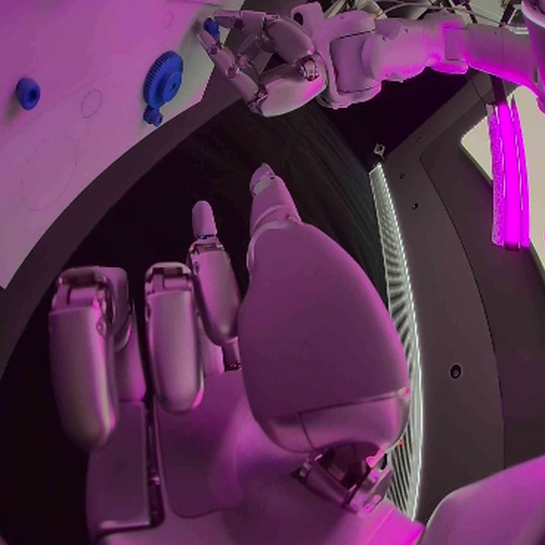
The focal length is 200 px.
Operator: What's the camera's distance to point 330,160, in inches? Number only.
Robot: 69.7
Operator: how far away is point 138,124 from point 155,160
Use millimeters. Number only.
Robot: 166
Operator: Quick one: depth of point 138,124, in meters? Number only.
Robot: 0.182
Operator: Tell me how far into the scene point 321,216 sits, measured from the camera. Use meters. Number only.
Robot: 1.359
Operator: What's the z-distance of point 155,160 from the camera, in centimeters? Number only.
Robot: 32.9
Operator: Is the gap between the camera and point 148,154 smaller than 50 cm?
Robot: yes
